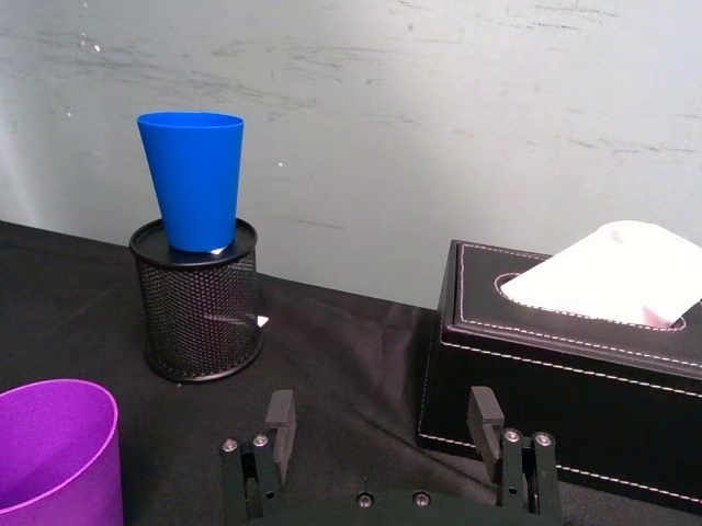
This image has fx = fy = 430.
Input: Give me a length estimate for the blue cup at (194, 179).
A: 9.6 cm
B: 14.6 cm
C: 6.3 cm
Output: A
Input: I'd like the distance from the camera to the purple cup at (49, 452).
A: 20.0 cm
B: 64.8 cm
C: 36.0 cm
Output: A
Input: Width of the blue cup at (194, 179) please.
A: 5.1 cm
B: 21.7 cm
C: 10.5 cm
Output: A
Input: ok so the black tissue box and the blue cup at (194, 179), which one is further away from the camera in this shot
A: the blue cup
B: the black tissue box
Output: A
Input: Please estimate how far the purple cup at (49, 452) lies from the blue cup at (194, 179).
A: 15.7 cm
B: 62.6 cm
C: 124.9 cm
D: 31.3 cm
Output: A
